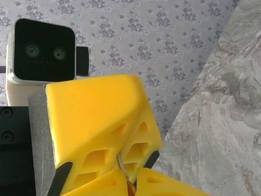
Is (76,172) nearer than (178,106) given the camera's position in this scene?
Yes

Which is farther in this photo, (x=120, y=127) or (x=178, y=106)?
(x=178, y=106)

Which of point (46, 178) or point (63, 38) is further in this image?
point (63, 38)

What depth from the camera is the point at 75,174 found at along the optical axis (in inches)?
3.58

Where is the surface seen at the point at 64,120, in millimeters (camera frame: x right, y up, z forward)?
(-24, -8, 87)

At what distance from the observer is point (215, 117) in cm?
52.1

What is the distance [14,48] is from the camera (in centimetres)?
14.8

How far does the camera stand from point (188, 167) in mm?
524

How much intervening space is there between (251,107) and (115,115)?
16.59 inches

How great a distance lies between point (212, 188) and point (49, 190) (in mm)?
406

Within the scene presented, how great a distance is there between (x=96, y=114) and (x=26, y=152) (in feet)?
0.228

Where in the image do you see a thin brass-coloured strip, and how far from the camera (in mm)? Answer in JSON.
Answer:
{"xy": [130, 188], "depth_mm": 76}

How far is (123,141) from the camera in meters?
0.092

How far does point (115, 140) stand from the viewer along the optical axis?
0.291 feet

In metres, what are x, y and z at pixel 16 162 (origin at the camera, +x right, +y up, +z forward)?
(-0.062, -0.035, 0.126)

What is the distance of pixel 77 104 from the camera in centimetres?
8.8

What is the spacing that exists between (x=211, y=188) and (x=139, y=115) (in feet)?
1.331

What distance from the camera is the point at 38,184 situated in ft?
0.335
